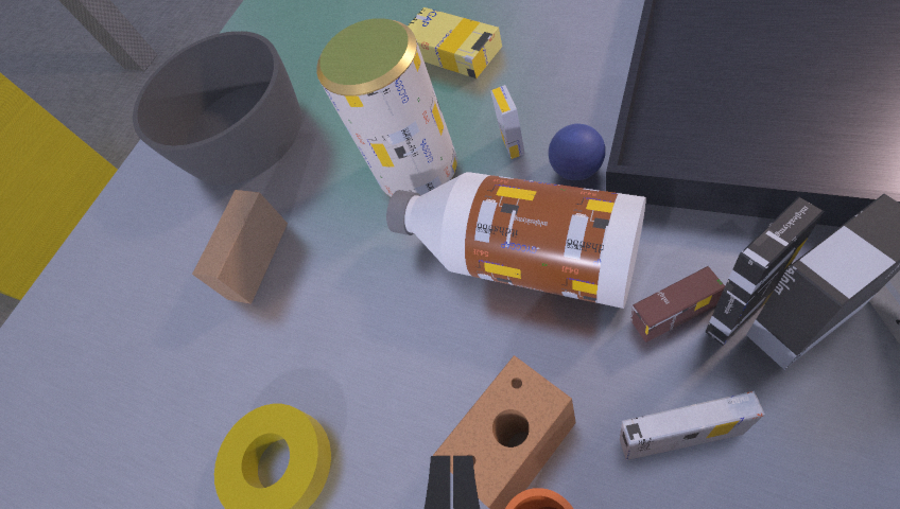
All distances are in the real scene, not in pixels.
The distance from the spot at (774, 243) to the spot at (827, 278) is 2.7 cm.
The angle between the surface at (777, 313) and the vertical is 0°.
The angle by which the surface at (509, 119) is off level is 90°.
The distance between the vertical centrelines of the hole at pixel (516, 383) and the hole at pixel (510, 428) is 2.3 cm.
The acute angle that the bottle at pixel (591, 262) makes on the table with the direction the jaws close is 20°.
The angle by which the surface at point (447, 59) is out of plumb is 0°.
